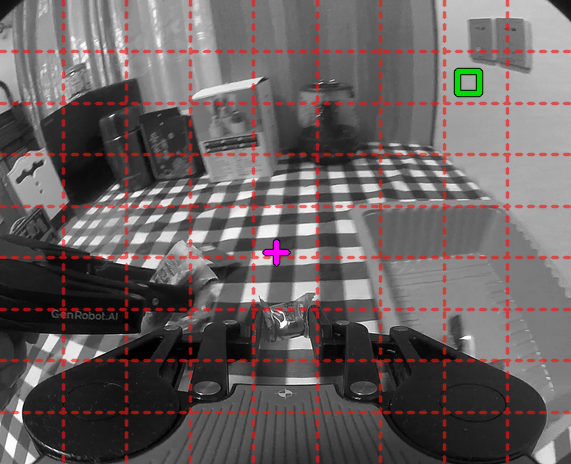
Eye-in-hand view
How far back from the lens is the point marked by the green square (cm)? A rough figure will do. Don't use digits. thirty-six centimetres
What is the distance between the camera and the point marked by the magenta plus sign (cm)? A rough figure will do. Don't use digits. thirty-four centimetres
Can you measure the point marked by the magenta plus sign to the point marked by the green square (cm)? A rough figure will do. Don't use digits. fifty-one centimetres
